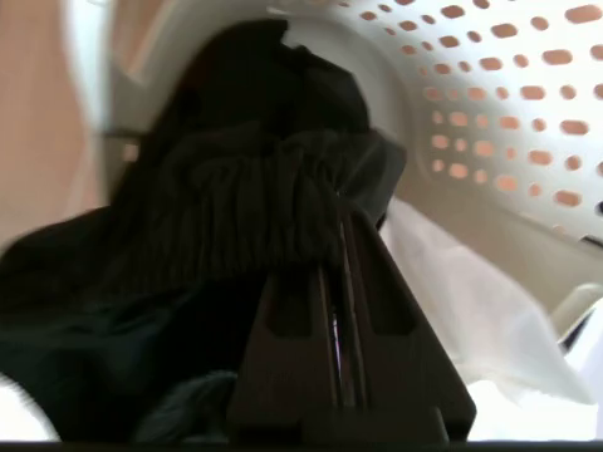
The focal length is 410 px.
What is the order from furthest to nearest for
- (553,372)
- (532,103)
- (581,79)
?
1. (532,103)
2. (581,79)
3. (553,372)

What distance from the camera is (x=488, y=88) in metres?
0.428

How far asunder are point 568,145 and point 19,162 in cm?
56.3

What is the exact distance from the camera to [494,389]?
266 millimetres

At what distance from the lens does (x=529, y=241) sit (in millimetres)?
427

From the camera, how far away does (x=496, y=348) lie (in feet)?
0.984

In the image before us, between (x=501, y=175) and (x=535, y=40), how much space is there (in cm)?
15.4

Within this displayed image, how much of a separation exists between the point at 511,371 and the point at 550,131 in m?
0.238

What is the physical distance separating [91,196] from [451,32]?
432 millimetres

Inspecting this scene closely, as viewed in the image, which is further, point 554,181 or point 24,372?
point 554,181

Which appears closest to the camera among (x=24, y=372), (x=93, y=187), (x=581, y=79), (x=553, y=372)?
(x=24, y=372)

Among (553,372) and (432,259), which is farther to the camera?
(432,259)

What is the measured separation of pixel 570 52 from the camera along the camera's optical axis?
13.06 inches

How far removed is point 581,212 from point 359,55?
0.301 metres

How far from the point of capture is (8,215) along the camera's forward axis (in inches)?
17.90

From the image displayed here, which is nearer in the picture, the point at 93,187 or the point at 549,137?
the point at 549,137

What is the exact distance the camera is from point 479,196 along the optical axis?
1.601 feet

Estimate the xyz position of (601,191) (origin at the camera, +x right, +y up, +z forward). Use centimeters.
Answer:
(26.8, 3.1, 37.0)

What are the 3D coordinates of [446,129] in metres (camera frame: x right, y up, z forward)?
(0.180, 0.119, 0.511)

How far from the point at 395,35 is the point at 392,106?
0.324 feet

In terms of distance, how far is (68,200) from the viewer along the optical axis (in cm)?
47.2

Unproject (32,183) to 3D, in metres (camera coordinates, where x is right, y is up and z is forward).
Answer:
(-0.304, 0.048, 0.454)

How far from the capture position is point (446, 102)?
19.32 inches
